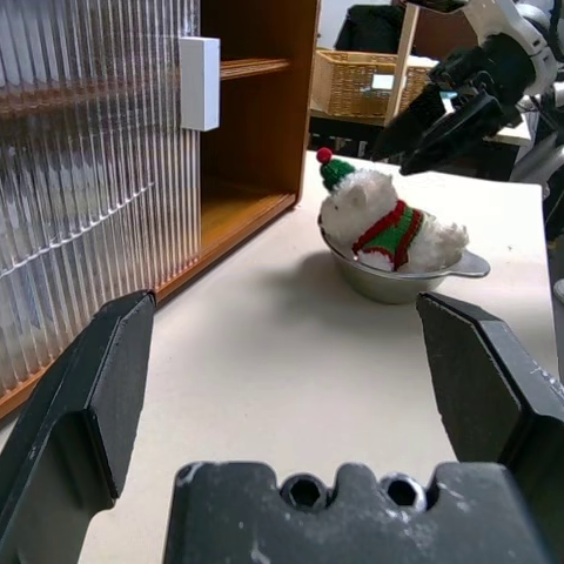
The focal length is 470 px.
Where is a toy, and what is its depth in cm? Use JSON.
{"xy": [391, 235], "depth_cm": 38.0}
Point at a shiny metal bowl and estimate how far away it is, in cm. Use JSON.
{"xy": [383, 287], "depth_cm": 36.2}
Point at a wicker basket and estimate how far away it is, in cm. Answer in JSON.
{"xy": [344, 75], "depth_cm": 109.7}
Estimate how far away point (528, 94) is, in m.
0.332
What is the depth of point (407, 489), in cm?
6.2
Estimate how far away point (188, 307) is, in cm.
35.9
